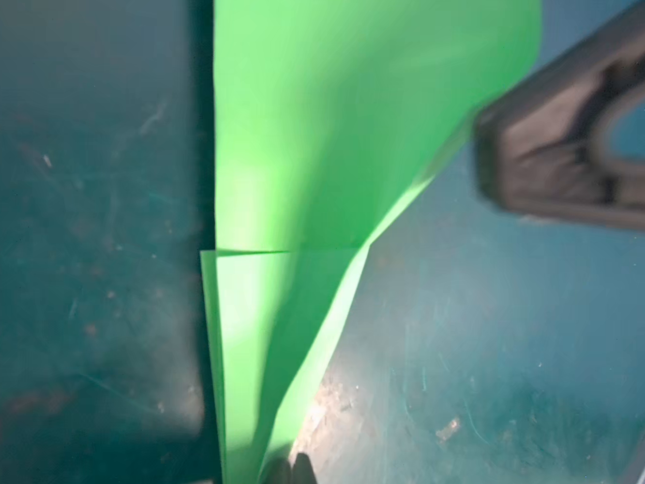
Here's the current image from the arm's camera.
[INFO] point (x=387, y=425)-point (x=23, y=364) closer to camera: Point (x=23, y=364)
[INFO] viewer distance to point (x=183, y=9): 3.6 inches
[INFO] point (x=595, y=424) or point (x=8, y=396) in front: Point (x=8, y=396)
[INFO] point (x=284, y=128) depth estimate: 3.9 inches
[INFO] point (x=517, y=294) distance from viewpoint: 6.7 inches
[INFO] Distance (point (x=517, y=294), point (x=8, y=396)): 7.7 inches
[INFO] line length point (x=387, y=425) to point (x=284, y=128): 4.0 inches
